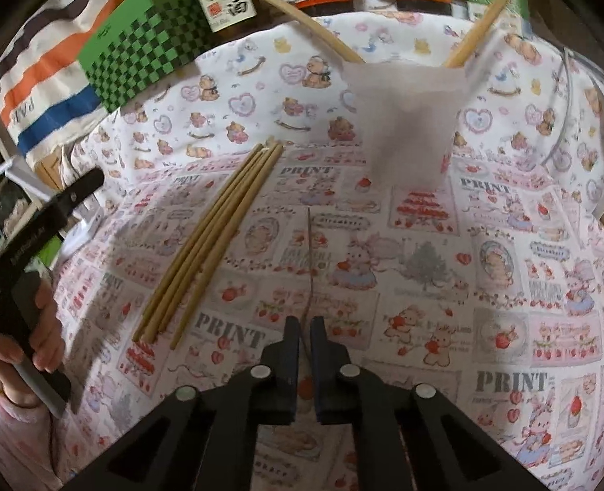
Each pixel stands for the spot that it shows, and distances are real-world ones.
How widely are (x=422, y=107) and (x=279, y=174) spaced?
154mm

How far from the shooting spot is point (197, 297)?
6.38 inches

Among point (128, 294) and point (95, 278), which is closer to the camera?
point (128, 294)

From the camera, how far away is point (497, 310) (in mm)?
105

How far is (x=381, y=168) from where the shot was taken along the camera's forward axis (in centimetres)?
18.9

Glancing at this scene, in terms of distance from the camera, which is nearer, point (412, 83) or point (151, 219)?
point (412, 83)

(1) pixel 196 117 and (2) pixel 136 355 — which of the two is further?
(1) pixel 196 117

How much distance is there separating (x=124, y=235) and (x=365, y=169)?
29.9 cm

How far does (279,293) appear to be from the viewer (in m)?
0.151

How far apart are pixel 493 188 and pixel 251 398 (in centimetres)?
23.5

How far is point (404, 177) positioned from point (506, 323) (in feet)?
0.434

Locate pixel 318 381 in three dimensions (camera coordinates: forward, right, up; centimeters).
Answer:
(7.2, 0.6, -4.5)

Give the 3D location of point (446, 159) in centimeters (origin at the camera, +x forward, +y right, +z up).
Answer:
(16.1, 11.5, 7.0)

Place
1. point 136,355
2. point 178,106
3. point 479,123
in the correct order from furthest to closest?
1. point 178,106
2. point 479,123
3. point 136,355

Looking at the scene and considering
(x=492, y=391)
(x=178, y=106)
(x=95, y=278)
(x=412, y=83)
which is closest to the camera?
(x=492, y=391)

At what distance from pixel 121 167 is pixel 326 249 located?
1.452 ft

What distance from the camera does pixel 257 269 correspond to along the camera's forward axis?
167 millimetres

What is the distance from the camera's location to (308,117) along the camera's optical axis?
0.247 metres

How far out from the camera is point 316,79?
207 millimetres

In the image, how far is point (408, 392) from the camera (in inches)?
2.56

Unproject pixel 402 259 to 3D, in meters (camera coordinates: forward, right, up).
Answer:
(0.145, 0.064, -0.008)

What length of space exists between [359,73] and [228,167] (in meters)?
0.202

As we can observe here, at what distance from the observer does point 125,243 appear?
0.244 meters
